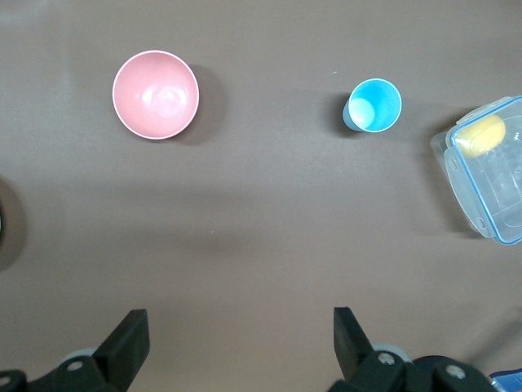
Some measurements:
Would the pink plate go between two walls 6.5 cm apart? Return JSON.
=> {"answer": false}
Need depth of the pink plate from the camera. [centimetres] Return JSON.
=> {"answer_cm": 53.0}
